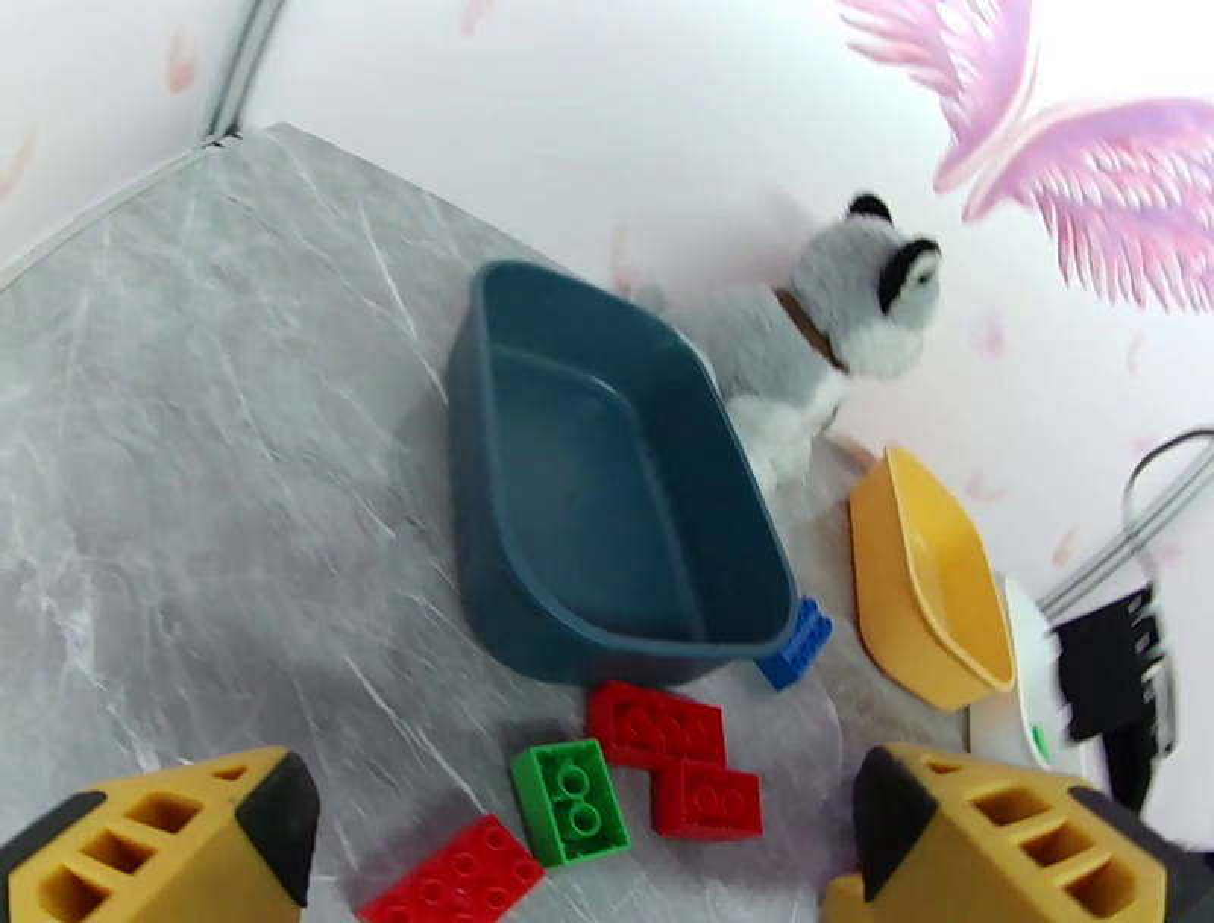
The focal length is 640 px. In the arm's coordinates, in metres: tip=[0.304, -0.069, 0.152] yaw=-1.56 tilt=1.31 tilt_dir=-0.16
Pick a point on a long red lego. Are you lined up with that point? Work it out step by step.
Long red lego: at (701, 802)
Going straight down, the gripper lands at: (369, 871)
Gap right in the image: about 0.139 m
Gap up in the image: about 0.048 m
Image right, in the arm's axes = (cos(yaw), sin(yaw)) = (cos(-1.56), sin(-1.56)) = (0.011, -1.000)
Image up, in the arm's axes = (-sin(yaw), cos(yaw)) = (1.000, 0.011)
Move = gap right * image right + gap up * image up = 0.139 * (0.011, -1.000) + 0.048 * (1.000, 0.011) = (0.050, -0.138) m
Target = tip + move = (0.304, -0.069) + (0.050, -0.138) = (0.354, -0.207) m
Distance to move = sqrt(0.050^2 + (-0.138)^2) = 0.147 m
Lined up (within 0.02 m)? 0.147 >= 0.02, so no
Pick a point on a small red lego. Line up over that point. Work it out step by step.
Small red lego: at (647, 729)
Going straight down, the gripper lands at: (369, 871)
Gap right in the image: about 0.108 m
Gap up in the image: about 0.078 m
Image right, in the arm's axes = (cos(yaw), sin(yaw)) = (cos(-1.56), sin(-1.56)) = (0.011, -1.000)
Image up, in the arm's axes = (-sin(yaw), cos(yaw)) = (1.000, 0.011)
Move = gap right * image right + gap up * image up = 0.108 * (0.011, -1.000) + 0.078 * (1.000, 0.011) = (0.079, -0.107) m
Target = tip + move = (0.304, -0.069) + (0.079, -0.107) = (0.383, -0.176) m
Distance to move = sqrt(0.079^2 + (-0.107)^2) = 0.133 m
Already lined up (within 0.02 m)? 0.133 >= 0.02, so no
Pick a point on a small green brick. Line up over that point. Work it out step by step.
Small green brick: at (562, 781)
Going straight down, the gripper lands at: (369, 871)
Gap right in the image: about 0.070 m
Gap up in the image: about 0.049 m
Image right, in the arm's axes = (cos(yaw), sin(yaw)) = (cos(-1.56), sin(-1.56)) = (0.011, -1.000)
Image up, in the arm's axes = (-sin(yaw), cos(yaw)) = (1.000, 0.011)
Move = gap right * image right + gap up * image up = 0.070 * (0.011, -1.000) + 0.049 * (1.000, 0.011) = (0.050, -0.069) m
Target = tip + move = (0.304, -0.069) + (0.050, -0.069) = (0.354, -0.138) m
Distance to move = sqrt(0.050^2 + (-0.069)^2) = 0.085 m
Already lined up (within 0.02 m)? 0.085 >= 0.02, so no
